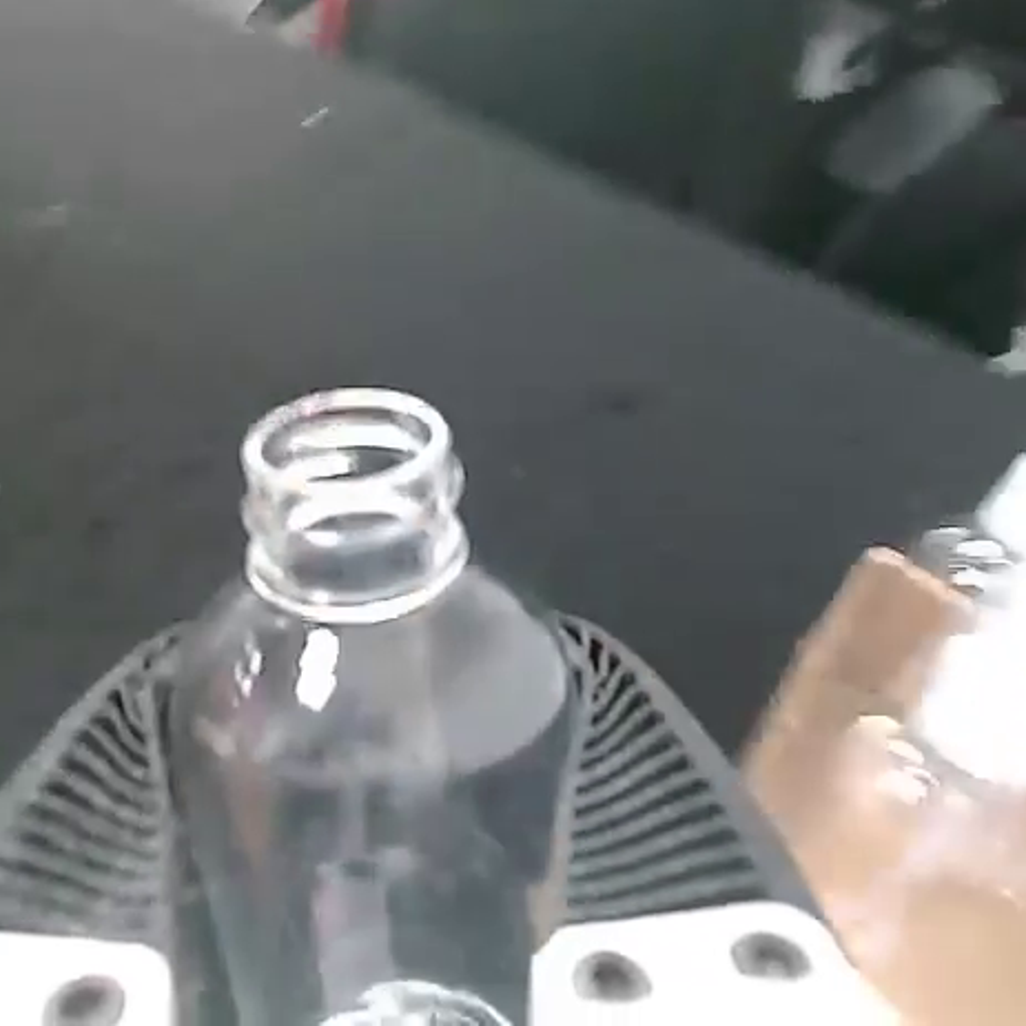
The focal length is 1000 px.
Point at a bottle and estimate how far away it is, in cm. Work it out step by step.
Location: (377, 705)
Edges: (171, 708), (577, 708)
Span in the image = 577 − 171 = 406 px
Real span ≈ 4.3 cm
Distance from the camera = focal length × real span ÷ span in the image = 1000 × 4.3 ÷ 406 = 10.6 cm
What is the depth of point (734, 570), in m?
0.344
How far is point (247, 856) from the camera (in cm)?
10.4
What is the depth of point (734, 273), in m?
0.452
